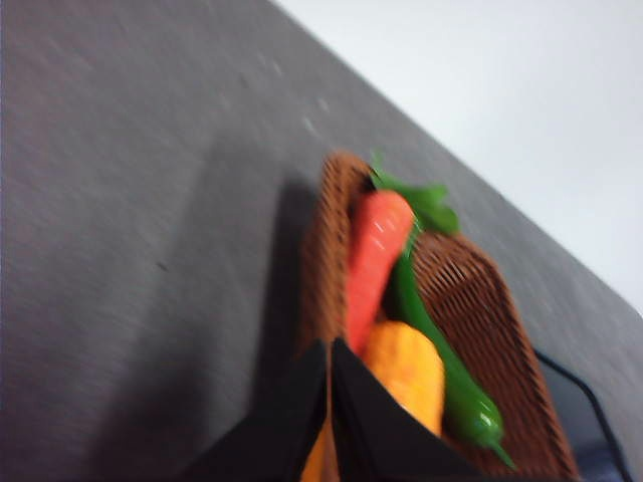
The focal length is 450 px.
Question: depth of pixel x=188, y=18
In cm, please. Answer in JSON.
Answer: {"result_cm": 43.0}

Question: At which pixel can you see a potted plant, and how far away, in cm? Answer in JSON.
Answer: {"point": null, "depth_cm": null}

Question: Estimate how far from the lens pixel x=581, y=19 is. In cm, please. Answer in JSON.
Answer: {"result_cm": 66.2}

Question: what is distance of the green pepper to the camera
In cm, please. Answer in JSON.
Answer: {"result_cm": 28.7}

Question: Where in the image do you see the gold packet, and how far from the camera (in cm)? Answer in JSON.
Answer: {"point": null, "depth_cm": null}

